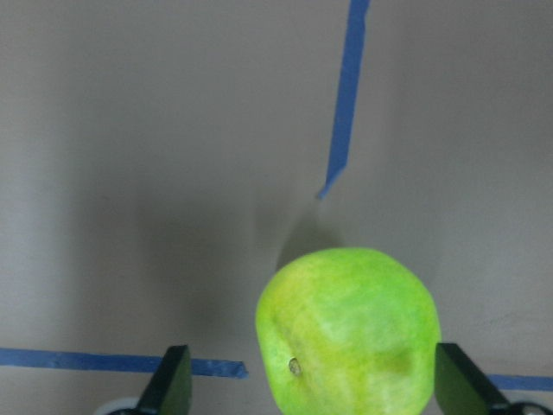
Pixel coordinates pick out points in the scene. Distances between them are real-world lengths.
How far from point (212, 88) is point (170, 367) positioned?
0.13 meters

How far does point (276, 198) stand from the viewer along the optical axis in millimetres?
209

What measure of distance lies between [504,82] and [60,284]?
0.832 ft

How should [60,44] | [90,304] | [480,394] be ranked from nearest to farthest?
[480,394]
[60,44]
[90,304]

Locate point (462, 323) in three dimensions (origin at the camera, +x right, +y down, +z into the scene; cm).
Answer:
(10.7, 6.7, 23.3)

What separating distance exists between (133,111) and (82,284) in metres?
0.09

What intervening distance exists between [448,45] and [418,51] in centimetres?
1.6

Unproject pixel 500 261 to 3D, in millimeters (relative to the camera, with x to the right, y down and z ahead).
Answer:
(127, 30, 229)

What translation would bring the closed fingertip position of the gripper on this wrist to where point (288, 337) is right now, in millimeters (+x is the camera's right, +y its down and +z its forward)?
(-9, -5, 3)

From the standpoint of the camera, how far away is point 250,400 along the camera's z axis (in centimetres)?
22.9

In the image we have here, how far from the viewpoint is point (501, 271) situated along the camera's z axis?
0.754 ft

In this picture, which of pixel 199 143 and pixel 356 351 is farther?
pixel 199 143

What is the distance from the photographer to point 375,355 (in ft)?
0.50

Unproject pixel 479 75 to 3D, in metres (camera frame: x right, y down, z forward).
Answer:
(0.105, -0.069, 0.208)

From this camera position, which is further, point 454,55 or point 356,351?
point 454,55

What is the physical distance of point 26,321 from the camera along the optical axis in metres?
0.21

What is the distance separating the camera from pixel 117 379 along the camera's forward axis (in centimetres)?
21.8

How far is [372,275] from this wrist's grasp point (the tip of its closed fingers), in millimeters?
40

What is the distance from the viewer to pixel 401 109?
0.21m

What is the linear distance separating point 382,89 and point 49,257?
0.19m

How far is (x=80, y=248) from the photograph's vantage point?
0.669 feet

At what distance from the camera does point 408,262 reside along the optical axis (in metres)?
0.22

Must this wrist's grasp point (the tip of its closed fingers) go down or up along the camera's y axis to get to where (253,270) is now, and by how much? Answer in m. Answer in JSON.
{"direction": "up", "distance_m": 0.025}

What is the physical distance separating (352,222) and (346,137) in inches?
1.78

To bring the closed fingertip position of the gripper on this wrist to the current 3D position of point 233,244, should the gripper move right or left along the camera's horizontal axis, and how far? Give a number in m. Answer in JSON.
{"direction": "left", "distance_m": 0.036}

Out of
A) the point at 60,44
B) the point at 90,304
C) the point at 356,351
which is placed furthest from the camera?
the point at 90,304

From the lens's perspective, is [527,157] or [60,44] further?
[527,157]
